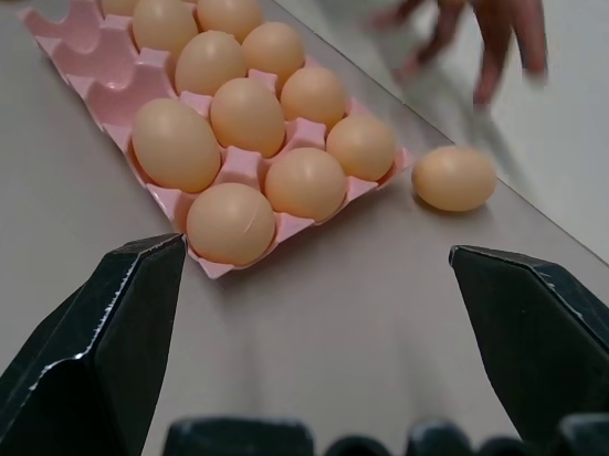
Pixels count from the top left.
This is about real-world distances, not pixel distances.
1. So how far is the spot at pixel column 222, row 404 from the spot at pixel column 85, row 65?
8.8 inches
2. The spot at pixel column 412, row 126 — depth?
12.7 inches
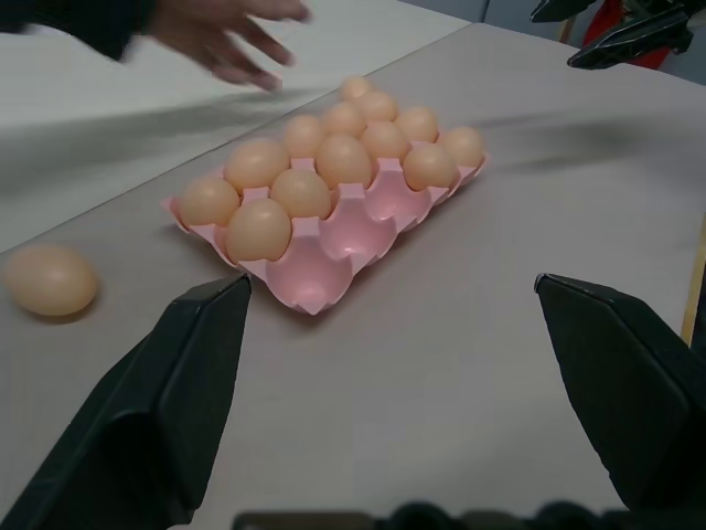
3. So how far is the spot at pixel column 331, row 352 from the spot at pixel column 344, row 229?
3.3 inches
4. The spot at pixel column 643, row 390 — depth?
2.6 inches
